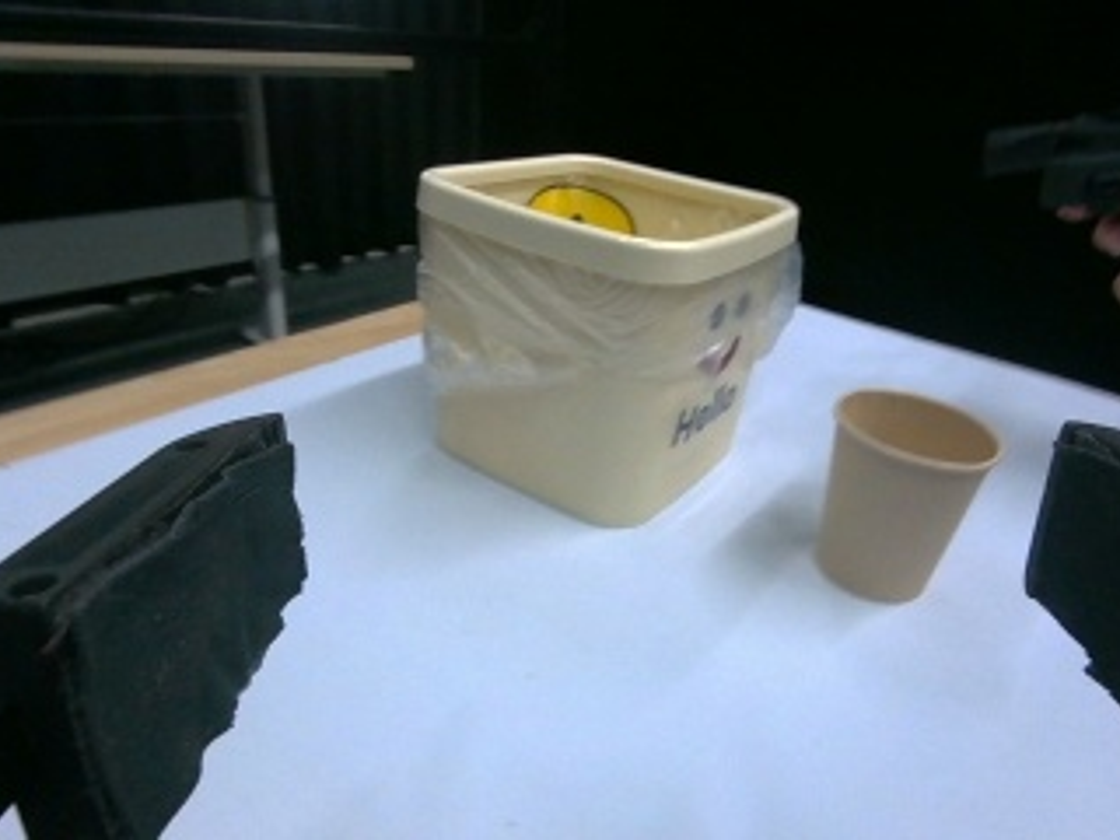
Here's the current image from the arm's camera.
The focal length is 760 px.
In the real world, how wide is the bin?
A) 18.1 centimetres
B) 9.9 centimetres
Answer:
A
